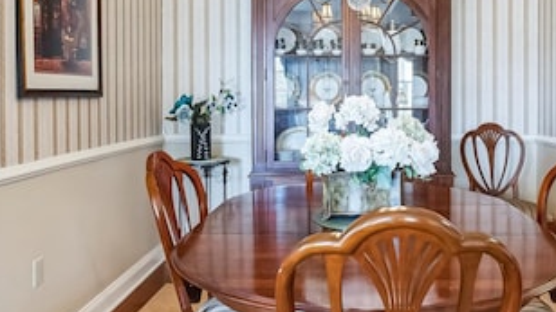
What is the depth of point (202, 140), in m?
3.375
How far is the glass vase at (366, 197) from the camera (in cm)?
164.0
